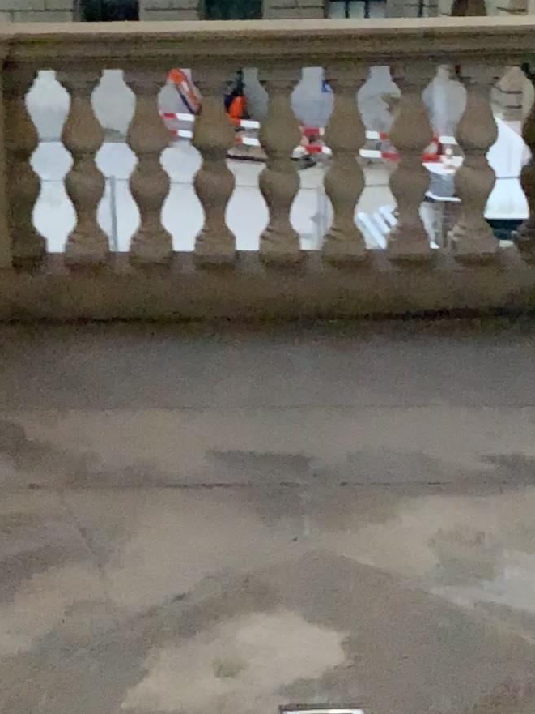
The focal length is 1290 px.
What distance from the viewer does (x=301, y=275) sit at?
4.41 meters

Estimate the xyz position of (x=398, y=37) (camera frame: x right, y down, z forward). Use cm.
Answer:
(43, -104, 415)

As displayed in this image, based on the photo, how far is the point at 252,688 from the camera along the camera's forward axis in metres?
2.33

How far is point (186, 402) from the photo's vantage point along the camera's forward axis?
363cm

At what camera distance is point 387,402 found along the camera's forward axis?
11.9ft

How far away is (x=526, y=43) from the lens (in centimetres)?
420

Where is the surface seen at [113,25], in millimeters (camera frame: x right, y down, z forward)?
(-502, -1080, 4128)

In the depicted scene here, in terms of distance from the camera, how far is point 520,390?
3.74 meters

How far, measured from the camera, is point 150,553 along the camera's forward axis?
9.20 ft

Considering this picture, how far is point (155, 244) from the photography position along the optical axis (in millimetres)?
4439

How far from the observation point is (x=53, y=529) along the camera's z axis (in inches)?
114

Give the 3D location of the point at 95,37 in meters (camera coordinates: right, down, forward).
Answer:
(-0.56, -1.04, 4.12)
